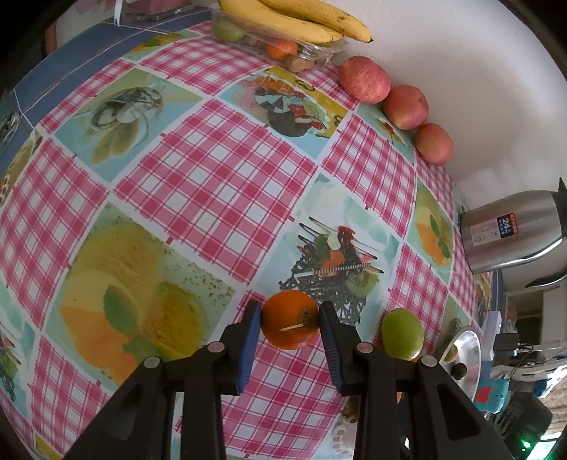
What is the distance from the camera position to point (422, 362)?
6.5 centimetres

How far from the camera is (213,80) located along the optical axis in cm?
16.4

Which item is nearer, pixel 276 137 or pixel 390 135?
pixel 276 137

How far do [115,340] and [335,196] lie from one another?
21.1 centimetres

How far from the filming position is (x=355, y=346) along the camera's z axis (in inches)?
3.21

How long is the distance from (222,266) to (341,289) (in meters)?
0.097

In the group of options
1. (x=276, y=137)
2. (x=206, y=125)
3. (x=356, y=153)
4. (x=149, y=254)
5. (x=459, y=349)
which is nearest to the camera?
(x=149, y=254)

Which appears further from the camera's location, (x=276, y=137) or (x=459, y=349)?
(x=459, y=349)

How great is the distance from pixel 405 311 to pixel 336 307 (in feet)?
0.214

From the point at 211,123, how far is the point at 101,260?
14.0 centimetres

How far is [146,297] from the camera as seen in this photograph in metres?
0.117

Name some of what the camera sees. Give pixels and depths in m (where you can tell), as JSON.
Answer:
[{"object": "checked tablecloth", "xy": [212, 184], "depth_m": 0.149}, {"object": "steel kettle", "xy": [510, 232]}]

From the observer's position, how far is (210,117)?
157 millimetres

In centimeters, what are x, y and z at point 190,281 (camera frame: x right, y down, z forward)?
(-6.3, 2.1, 13.1)

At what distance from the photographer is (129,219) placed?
119mm

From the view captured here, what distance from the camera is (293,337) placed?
0.379 feet

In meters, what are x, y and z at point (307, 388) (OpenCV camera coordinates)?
(0.016, 0.110, 0.146)

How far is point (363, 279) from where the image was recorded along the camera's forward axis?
18.6 centimetres
